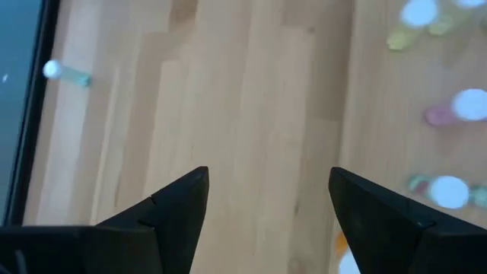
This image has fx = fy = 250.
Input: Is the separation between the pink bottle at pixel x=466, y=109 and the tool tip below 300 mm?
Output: yes
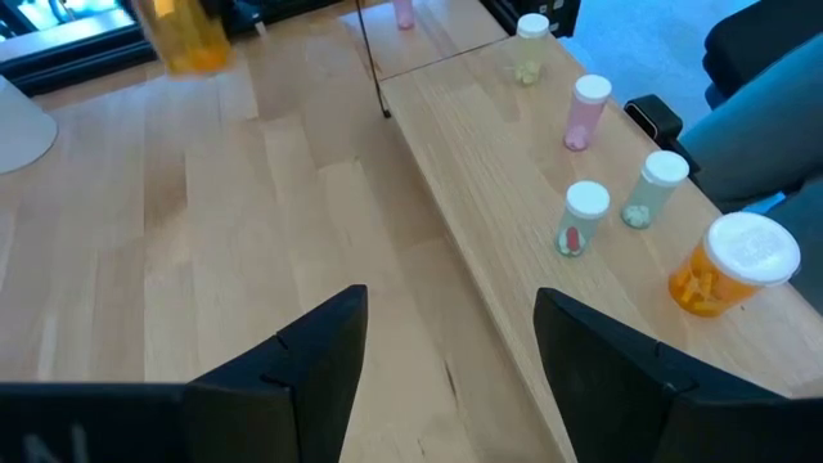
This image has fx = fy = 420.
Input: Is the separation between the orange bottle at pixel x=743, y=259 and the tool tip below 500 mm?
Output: yes
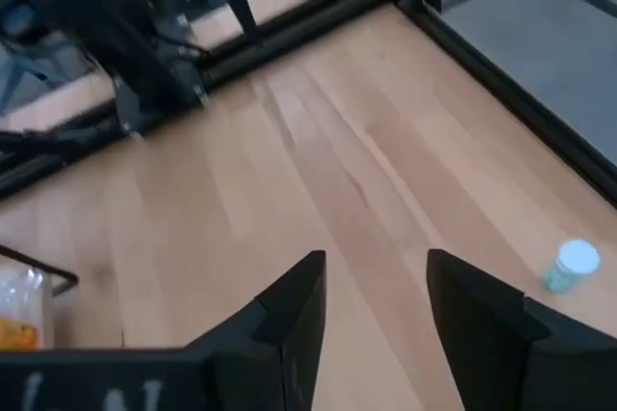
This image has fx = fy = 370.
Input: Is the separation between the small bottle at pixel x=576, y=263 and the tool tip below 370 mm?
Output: yes
